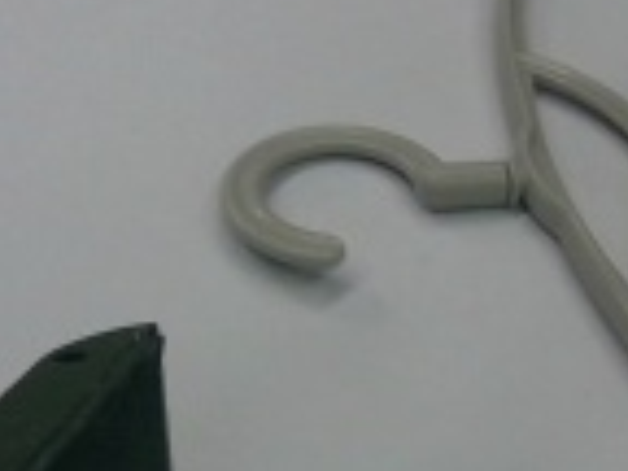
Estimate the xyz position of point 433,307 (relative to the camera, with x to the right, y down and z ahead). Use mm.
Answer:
(32, 19, 249)

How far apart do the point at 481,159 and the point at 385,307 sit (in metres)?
0.07

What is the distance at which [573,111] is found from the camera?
31.0 centimetres

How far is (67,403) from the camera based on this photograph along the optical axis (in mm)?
84

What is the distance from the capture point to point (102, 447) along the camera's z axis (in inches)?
3.30

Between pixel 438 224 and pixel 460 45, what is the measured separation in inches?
3.66

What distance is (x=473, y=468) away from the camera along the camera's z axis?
0.699 ft

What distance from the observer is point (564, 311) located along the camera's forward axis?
248 millimetres

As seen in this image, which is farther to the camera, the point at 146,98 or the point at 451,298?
the point at 146,98

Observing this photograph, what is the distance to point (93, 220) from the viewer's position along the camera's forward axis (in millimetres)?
271

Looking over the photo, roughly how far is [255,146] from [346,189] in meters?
0.03

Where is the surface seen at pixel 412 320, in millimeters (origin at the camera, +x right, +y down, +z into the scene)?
(26, 22, 246)

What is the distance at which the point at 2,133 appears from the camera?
298mm

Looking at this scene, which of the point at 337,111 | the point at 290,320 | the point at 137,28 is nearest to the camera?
the point at 290,320

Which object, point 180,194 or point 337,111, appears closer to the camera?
point 180,194

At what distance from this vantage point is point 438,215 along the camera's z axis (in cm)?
27.3

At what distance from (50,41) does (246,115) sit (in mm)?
75

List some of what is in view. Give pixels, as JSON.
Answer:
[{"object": "hanger", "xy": [464, 185]}]
